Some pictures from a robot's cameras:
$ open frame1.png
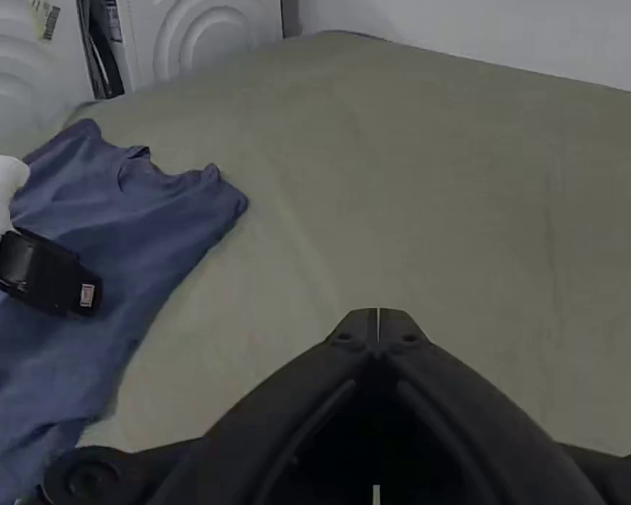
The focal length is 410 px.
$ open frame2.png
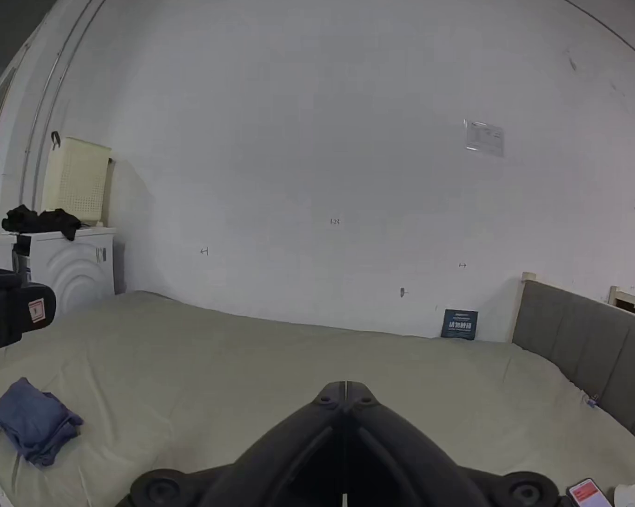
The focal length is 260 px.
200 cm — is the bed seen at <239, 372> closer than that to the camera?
Yes
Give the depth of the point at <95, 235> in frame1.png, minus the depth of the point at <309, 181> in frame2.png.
-75.7 cm
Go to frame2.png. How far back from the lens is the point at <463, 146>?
About 103.6 cm
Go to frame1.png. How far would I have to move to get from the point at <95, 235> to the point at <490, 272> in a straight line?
About 38.1 cm
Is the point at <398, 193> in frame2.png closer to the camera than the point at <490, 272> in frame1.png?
No
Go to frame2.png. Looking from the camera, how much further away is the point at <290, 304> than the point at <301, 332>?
About 18.4 cm
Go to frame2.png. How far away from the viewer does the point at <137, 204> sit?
About 131.3 cm
